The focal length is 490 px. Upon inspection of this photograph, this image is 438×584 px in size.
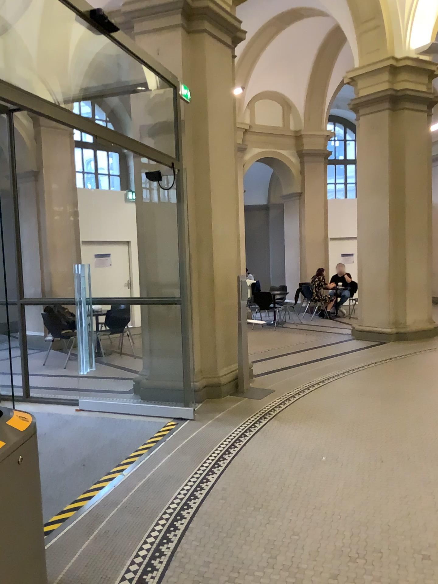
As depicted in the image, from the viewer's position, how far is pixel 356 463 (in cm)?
355

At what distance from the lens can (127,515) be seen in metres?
2.94

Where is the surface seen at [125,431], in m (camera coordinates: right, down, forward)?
(-0.85, 1.27, 4.36)

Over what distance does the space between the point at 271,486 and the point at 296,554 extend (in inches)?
28.7

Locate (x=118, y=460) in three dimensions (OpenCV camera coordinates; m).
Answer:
(-0.78, 1.32, 3.75)

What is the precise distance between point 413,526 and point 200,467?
1485mm

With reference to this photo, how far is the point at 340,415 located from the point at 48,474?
8.55 ft

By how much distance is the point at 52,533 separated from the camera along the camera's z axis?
2.76 m

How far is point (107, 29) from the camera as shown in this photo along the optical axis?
11.4 ft

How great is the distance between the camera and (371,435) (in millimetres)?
4051

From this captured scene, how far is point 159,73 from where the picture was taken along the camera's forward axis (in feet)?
14.7

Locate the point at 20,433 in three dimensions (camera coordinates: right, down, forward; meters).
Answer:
(-0.68, 0.49, 1.64)

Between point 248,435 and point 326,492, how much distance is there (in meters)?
1.12

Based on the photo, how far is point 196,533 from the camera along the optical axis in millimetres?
2732

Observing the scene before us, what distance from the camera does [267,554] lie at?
2.54m

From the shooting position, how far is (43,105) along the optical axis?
2.81 meters
